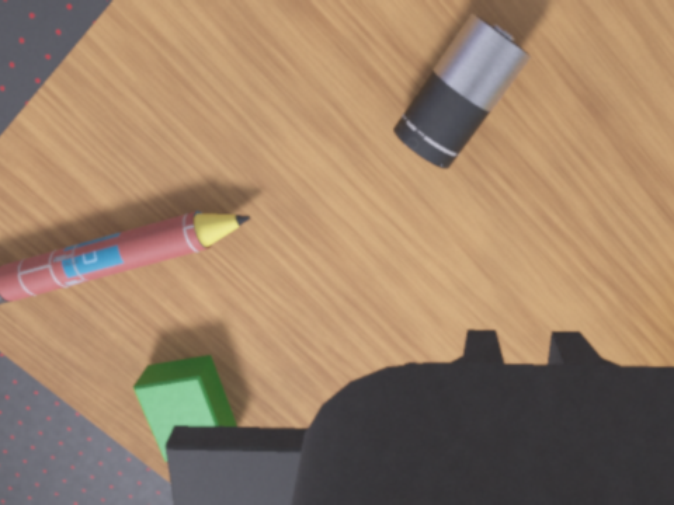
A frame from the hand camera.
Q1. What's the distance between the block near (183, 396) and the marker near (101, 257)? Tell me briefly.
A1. About 2.8 inches apart.

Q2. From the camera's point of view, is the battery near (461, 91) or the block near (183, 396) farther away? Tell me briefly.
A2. The block, by depth.

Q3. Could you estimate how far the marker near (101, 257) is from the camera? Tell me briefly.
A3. 11.2 inches from the camera.

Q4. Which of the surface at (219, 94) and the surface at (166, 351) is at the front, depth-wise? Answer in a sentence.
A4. The surface at (219, 94) is nearer the lens.

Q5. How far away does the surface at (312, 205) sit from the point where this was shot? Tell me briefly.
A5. Somewhere near 11.1 inches.

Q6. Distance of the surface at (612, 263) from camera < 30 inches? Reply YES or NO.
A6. YES.

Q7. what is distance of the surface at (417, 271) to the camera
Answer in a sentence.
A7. It's roughly 11.3 inches from the lens.

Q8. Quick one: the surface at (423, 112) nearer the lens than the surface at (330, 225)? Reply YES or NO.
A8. YES.

